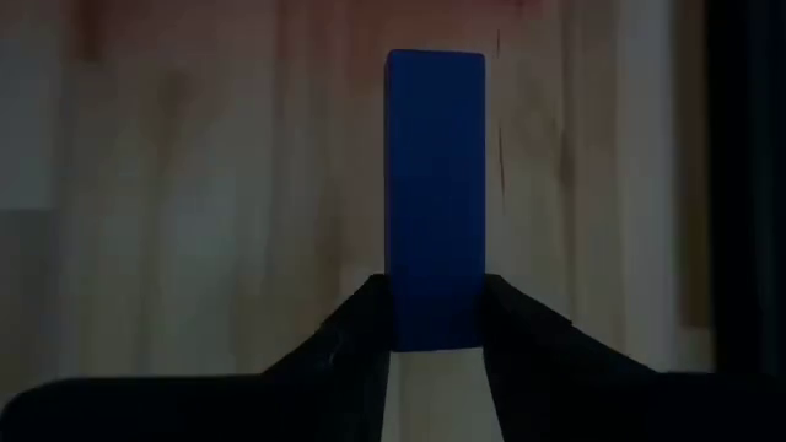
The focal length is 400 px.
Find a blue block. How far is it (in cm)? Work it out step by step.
Position in the image: (435, 80)
Edge pixels: (434, 52), (434, 349)
Size in the image = 349 - 52 = 297 px
Physical size ≈ 6.9 cm
Distance from the camera = focal length * physical size / size in the image = 400 * 6.9 / 297 = 9.3 cm
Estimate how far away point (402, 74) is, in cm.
9.2
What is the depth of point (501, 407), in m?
0.09
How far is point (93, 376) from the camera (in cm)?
12.6
